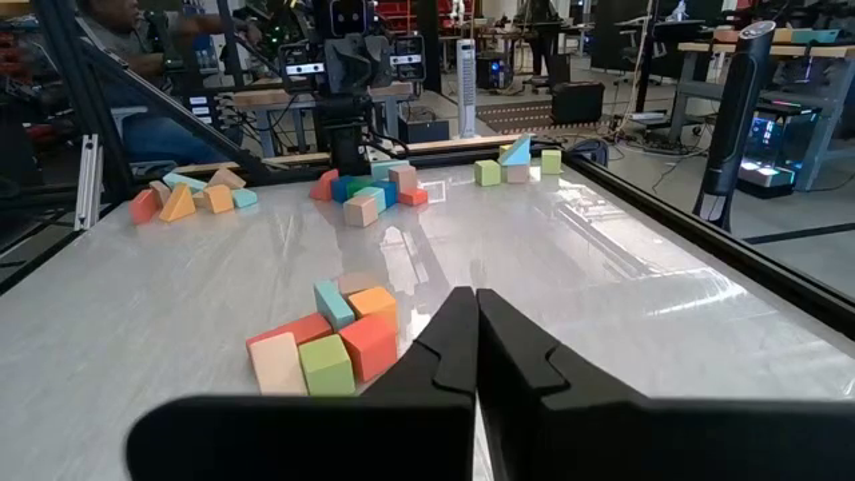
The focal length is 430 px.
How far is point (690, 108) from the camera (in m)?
3.276
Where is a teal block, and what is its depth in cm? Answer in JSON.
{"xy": [334, 307], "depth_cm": 34.6}
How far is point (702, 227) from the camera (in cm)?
49.9
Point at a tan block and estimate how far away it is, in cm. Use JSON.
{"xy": [274, 353], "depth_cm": 31.4}
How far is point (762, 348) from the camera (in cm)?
33.7
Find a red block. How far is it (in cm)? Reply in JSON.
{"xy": [369, 338], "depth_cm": 32.6}
